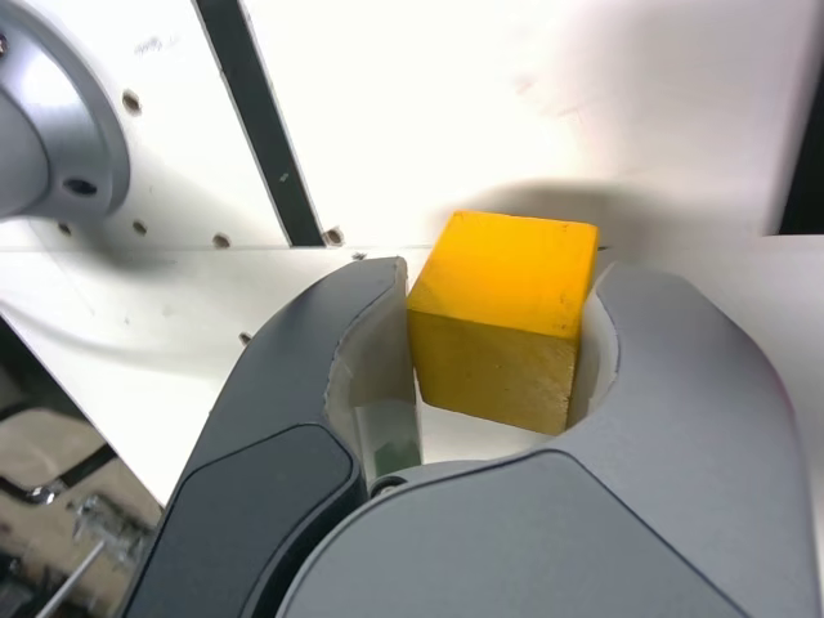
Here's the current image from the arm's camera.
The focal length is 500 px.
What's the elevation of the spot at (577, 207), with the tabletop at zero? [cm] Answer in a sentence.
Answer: It's 0.0 cm up.
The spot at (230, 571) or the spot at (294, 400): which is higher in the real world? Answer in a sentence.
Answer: The spot at (230, 571) is higher.
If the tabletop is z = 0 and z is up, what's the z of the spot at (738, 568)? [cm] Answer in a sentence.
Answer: Its height is 14.2 cm.
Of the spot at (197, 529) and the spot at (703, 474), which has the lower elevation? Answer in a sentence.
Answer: The spot at (703, 474) is lower.
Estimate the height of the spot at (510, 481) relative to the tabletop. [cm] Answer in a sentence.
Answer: It's 13.8 cm up.
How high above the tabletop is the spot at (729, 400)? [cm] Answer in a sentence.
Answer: Its height is 11.7 cm.
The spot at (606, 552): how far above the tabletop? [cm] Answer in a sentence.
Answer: It's 14.4 cm up.
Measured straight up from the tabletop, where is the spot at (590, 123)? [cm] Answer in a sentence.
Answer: Its height is 0.0 cm.
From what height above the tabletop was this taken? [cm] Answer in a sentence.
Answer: The camera is at 17.4 cm.
